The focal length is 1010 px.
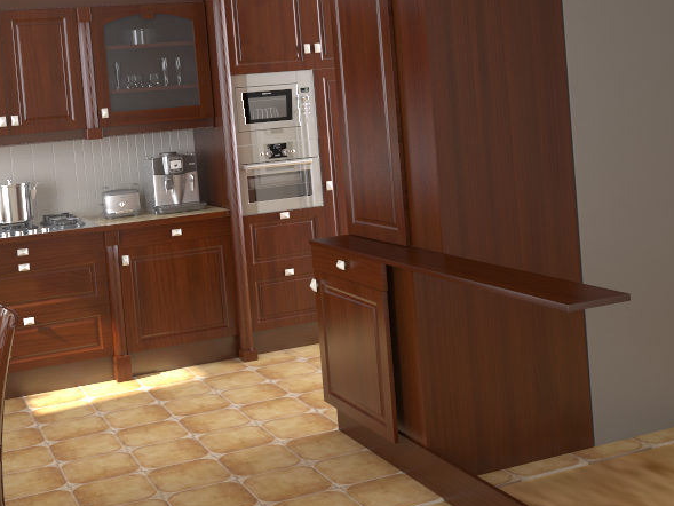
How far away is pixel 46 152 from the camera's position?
5.55 m

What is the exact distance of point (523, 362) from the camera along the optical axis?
3740 millimetres

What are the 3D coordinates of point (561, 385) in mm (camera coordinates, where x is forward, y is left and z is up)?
(3820, -813, -473)

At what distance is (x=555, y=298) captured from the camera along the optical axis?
8.90 feet

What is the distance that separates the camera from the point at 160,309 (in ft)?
17.5

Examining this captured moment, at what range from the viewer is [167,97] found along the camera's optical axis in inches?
210

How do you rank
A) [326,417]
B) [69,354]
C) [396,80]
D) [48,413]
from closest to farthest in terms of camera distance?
[396,80] → [326,417] → [48,413] → [69,354]

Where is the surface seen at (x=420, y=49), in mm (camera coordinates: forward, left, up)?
(3493, -292, 707)

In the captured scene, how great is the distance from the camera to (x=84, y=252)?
513cm

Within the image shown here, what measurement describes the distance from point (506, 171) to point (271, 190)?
83.5 inches

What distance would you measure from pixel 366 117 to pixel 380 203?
34 cm

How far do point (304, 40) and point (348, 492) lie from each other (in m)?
2.74

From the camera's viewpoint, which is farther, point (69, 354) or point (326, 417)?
point (69, 354)

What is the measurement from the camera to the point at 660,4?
3843 millimetres

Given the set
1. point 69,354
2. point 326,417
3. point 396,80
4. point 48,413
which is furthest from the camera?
point 69,354

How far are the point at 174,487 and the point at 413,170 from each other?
145 centimetres

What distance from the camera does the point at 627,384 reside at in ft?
13.0

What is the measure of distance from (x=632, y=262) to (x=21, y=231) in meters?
2.90

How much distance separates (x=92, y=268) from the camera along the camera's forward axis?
5.16 meters

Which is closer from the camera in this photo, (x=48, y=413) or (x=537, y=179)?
(x=537, y=179)

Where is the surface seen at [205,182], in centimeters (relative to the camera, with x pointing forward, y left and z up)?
(578, 76, 40)

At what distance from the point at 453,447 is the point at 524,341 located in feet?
1.48
